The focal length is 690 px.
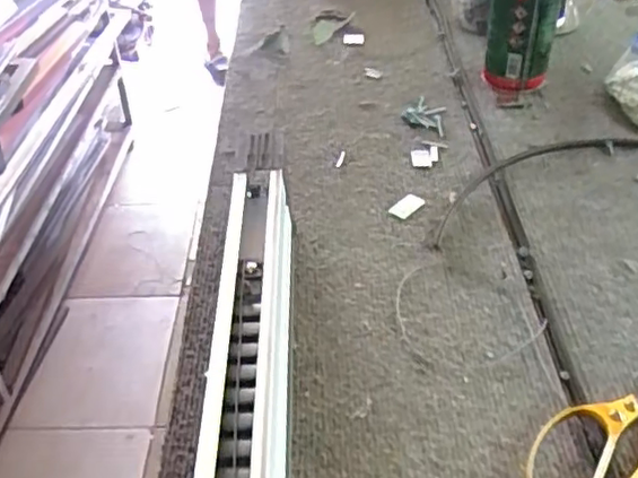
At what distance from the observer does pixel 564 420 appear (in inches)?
16.87

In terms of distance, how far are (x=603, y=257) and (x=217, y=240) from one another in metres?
0.30

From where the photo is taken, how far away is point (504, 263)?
52.9cm

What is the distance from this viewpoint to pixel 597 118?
65.8cm

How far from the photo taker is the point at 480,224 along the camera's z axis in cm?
56.2

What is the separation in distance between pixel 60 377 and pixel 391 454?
1.47 m

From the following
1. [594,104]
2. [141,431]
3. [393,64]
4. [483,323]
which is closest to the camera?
[483,323]

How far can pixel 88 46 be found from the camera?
83.29 inches

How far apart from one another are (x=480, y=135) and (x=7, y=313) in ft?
4.56

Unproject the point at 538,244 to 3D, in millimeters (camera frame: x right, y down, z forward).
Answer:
(168, 3, 542)

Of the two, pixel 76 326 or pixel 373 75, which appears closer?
pixel 373 75

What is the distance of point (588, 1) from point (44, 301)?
1.53m

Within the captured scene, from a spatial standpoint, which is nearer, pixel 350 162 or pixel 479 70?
pixel 350 162

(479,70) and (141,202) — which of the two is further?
(141,202)

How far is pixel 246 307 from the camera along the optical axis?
415 millimetres

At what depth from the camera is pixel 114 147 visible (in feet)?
7.24

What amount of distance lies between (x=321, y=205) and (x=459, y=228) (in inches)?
4.64

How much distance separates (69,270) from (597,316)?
5.752 feet

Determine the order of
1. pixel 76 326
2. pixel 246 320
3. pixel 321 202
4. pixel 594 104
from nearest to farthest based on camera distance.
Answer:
pixel 246 320 < pixel 321 202 < pixel 594 104 < pixel 76 326

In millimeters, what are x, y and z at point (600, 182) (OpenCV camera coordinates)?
(237, -49, 594)

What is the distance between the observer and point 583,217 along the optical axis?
0.56 meters

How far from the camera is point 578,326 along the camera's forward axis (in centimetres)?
48.2

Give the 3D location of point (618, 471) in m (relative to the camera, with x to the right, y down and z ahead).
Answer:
(0.165, 0.127, 0.400)
